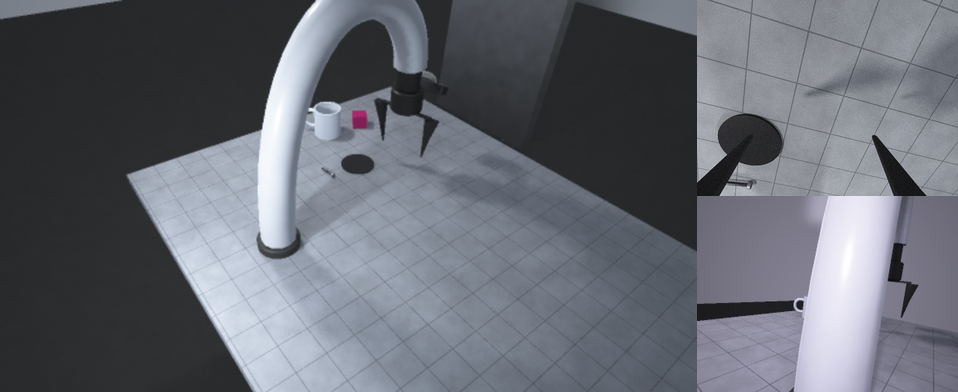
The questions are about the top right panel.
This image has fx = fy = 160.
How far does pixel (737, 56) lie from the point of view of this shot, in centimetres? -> about 17.5 cm
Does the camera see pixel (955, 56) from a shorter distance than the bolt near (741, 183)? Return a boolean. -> true
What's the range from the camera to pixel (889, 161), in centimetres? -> about 11.6 cm
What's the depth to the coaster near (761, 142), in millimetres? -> about 218 mm
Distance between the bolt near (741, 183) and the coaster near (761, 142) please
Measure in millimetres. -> about 90 mm
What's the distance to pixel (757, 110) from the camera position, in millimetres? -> about 202 mm
